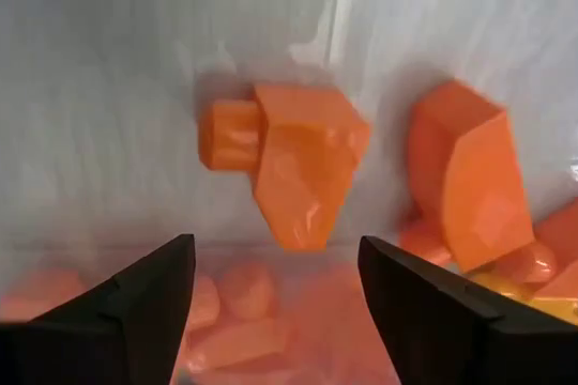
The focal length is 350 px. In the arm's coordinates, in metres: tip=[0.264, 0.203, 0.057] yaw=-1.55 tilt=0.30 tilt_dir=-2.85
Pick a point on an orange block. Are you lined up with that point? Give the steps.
Orange block: at (298, 160)
Where the gripper would land: (268, 193)
Gap right in the image ≈ 0.011 m
Gap up in the image ≈ 0.014 m
Image right, in the arm's axes = (cos(yaw), sin(yaw)) = (cos(-1.55), sin(-1.55)) = (0.021, -1.000)
Image up, in the arm's axes = (-sin(yaw), cos(yaw)) = (1.000, 0.021)
Move = gap right × image right + gap up × image up = 0.011 × (0.021, -1.000) + 0.014 × (1.000, 0.021) = (0.014, -0.011) m
Target = tip + move = (0.264, 0.203) + (0.014, -0.011) = (0.278, 0.192) m
Length of the move = √(0.014² + (-0.011)²) = 0.018 m
Lined up (within 0.02 m)? 0.018 < 0.02, so yes
